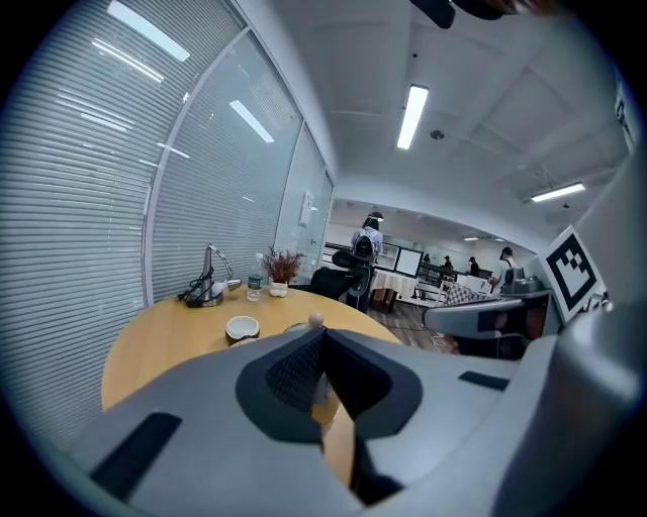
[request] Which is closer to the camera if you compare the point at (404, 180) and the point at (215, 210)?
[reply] the point at (215, 210)
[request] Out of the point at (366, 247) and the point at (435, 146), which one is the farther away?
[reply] the point at (435, 146)
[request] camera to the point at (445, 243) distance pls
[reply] 3.73 m
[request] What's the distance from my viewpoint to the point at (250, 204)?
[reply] 1.01 m
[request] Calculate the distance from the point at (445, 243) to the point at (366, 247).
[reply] 3.41 m
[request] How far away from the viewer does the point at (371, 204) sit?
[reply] 3.24 m
